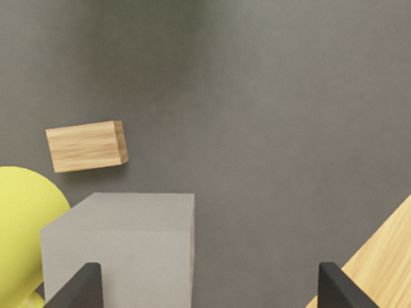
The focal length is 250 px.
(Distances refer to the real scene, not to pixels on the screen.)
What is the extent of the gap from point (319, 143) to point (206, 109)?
76 millimetres

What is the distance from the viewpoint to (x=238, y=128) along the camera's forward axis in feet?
0.517

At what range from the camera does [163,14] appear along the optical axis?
5.81 inches

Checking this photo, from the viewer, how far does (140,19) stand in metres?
0.148

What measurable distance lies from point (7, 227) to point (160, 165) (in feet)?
0.266

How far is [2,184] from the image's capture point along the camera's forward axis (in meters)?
0.133

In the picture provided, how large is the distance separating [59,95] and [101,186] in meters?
0.062

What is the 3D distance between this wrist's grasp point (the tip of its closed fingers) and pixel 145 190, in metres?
0.083

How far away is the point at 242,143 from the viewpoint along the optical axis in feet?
0.521

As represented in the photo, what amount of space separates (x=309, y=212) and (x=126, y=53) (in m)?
0.154

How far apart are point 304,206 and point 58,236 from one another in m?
0.141

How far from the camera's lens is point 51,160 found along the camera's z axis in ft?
0.523

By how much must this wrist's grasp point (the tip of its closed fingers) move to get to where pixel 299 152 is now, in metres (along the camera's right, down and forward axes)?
(0.059, -0.052, 0.064)

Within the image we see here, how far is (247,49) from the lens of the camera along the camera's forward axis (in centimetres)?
15.1

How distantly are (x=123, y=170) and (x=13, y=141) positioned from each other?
71 mm

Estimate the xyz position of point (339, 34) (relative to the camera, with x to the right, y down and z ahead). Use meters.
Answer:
(0.080, -0.072, 0.150)

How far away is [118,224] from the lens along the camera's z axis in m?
0.115

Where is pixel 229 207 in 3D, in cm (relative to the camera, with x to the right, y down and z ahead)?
(1.6, 3.5, 16.5)

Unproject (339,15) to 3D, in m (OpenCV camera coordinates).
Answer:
(0.079, -0.082, 0.149)

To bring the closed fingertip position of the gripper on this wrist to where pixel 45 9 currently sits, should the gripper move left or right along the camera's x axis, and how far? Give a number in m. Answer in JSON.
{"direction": "left", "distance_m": 0.095}

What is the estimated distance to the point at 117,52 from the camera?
15.0 cm
